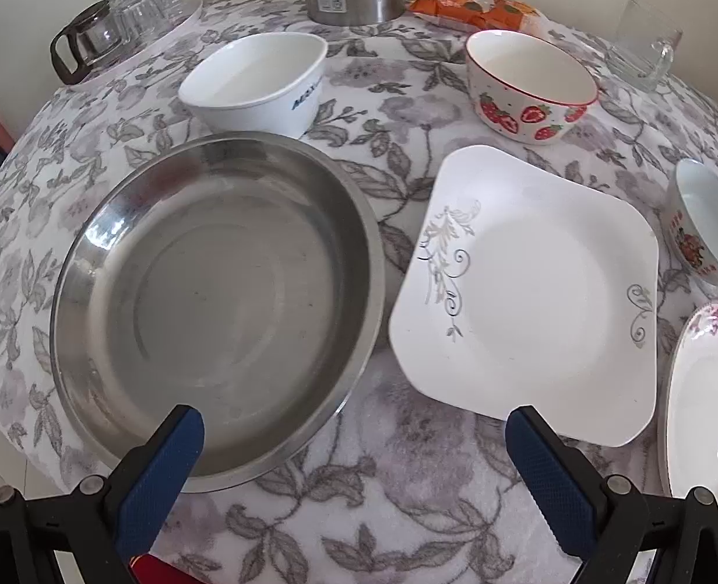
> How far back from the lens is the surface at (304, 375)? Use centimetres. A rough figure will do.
around 20 centimetres
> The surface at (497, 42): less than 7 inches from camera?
no
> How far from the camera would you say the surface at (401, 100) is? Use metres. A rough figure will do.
around 0.28 metres
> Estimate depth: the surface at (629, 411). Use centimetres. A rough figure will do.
around 15 centimetres
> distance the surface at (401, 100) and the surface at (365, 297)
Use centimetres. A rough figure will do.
around 20 centimetres
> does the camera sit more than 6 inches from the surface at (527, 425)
no
